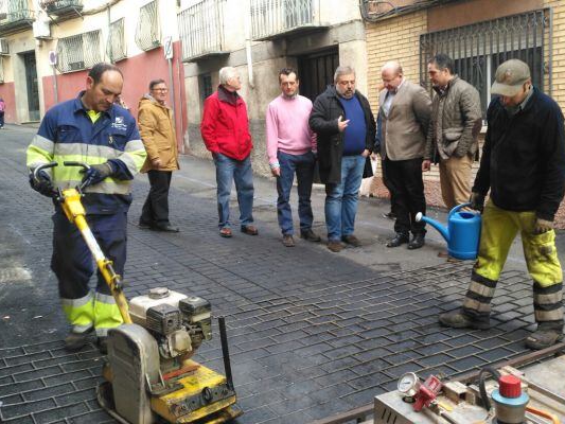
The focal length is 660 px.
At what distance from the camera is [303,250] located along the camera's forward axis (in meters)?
7.22

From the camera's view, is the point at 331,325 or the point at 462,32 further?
the point at 462,32

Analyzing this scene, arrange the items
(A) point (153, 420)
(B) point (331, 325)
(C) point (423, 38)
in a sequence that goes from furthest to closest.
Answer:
1. (C) point (423, 38)
2. (B) point (331, 325)
3. (A) point (153, 420)

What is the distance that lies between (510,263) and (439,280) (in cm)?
109

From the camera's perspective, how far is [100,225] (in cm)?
448

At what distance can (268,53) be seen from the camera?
13.8 m

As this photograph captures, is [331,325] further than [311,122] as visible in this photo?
No

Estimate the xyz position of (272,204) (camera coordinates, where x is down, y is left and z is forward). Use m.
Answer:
(-0.13, 0.15, 10.70)

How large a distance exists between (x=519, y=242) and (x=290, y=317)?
3463mm

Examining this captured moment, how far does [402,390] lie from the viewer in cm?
275

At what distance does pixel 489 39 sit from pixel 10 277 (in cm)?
654

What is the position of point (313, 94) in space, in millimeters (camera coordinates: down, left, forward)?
(-2327, -614, 13080)

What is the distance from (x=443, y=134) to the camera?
6603mm

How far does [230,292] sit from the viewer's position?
5692 millimetres

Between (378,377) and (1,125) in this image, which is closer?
(378,377)

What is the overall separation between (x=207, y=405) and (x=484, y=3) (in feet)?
23.8

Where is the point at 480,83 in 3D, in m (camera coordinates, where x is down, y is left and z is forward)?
(-1.80, -2.77, 9.07)

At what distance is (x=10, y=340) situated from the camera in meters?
4.68

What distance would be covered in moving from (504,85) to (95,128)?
105 inches

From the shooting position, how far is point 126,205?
15.2ft

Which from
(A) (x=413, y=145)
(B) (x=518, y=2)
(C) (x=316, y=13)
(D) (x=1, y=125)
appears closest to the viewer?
(A) (x=413, y=145)

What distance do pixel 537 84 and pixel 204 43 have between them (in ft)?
31.7

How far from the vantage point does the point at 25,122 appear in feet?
96.9
